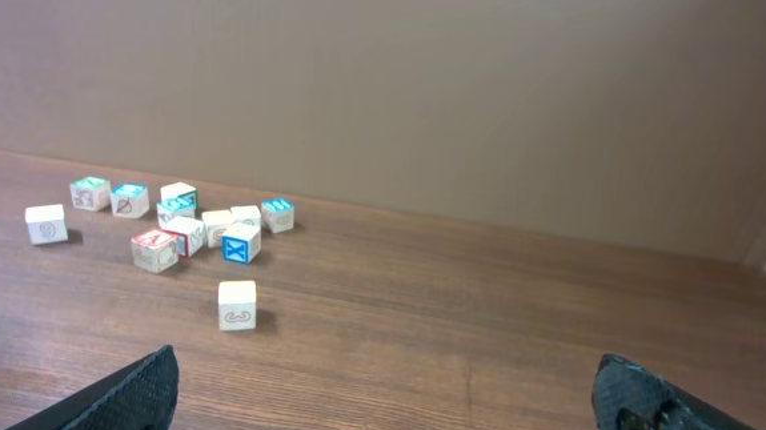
Looking at the image, does the tree cube at (155, 244) sit to the right of the end effector? Format: JSON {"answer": false}
Tell me whether the jaws would still fall short of the tree cube at (155, 244) once pushed 5 inches along their axis. Format: JSON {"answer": true}
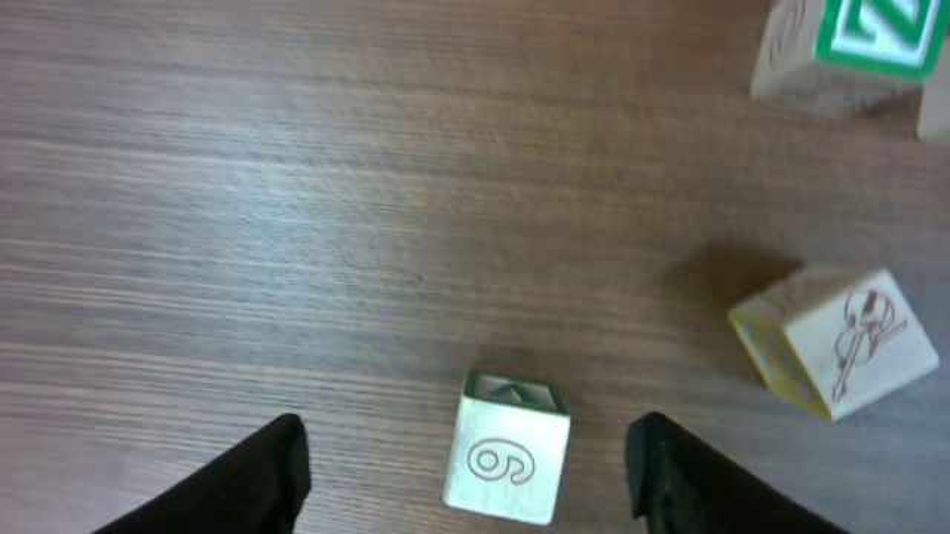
Looking at the image, does the tree cube at (849, 52) sit to the right of the end effector? Format: JSON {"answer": true}
Tell me whether the jaws would still fall short of the tree cube at (849, 52) once pushed 5 inches along their axis. Format: JSON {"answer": false}
